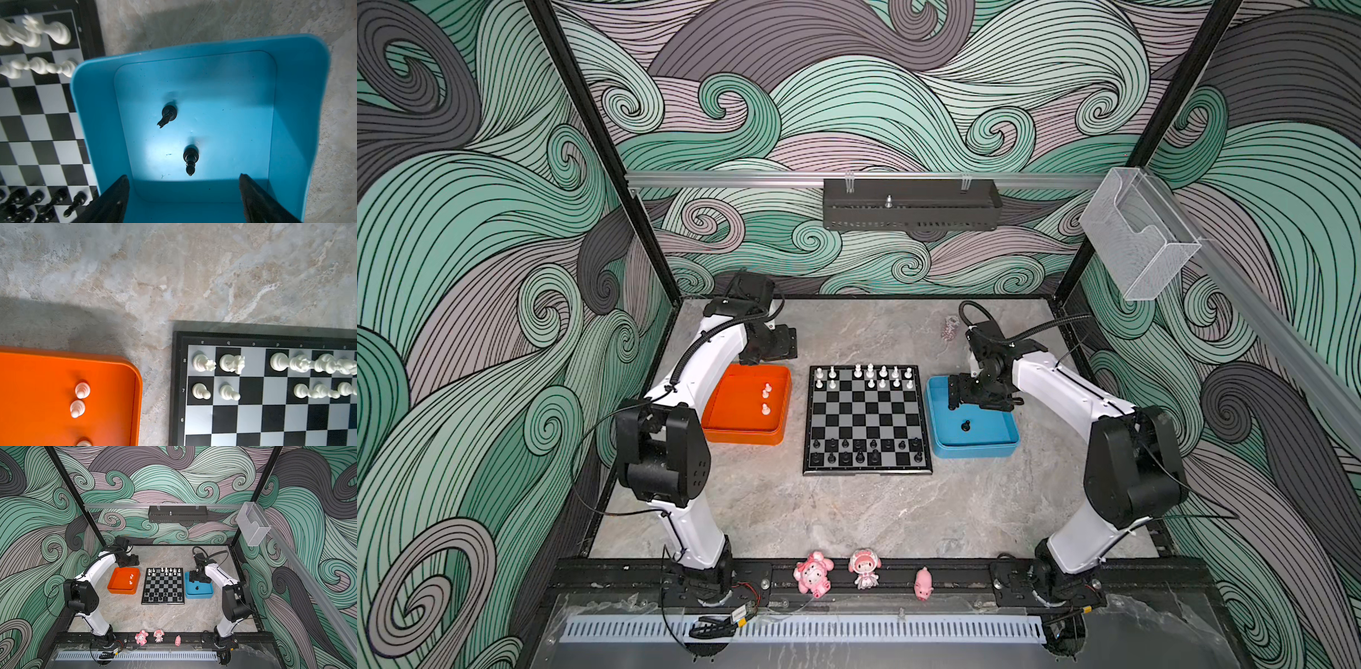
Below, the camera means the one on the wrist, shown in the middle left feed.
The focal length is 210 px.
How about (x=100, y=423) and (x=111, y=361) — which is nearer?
(x=111, y=361)

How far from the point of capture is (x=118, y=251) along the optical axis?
0.239 m

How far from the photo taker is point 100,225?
9.19 inches

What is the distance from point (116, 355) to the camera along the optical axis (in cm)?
22.8

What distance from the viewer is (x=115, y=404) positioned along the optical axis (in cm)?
23.0

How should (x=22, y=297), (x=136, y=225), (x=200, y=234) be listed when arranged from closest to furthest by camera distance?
1. (x=22, y=297)
2. (x=136, y=225)
3. (x=200, y=234)

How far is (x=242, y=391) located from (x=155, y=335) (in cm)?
11.9

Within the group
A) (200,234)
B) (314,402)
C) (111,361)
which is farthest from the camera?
(314,402)

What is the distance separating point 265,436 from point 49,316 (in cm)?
28.4

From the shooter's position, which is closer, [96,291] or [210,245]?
[96,291]

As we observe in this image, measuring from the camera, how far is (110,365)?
22.9 centimetres

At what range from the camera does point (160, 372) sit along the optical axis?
0.251m

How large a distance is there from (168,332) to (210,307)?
2.34 inches

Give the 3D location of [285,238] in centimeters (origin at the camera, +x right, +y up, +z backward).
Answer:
(12.9, 11.1, -30.6)

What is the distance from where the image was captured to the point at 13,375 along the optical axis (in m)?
0.197

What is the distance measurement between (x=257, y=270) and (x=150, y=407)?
20.6 centimetres

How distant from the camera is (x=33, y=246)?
8.28 inches

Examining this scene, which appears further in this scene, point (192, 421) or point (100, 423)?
point (192, 421)

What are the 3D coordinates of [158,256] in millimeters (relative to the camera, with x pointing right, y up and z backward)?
(-26, 82, -254)

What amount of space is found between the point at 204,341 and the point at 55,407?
0.177 m

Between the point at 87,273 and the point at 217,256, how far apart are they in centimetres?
15.5

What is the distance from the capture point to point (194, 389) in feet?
0.793

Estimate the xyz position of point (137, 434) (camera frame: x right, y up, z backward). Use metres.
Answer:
(-0.038, -0.084, -0.184)
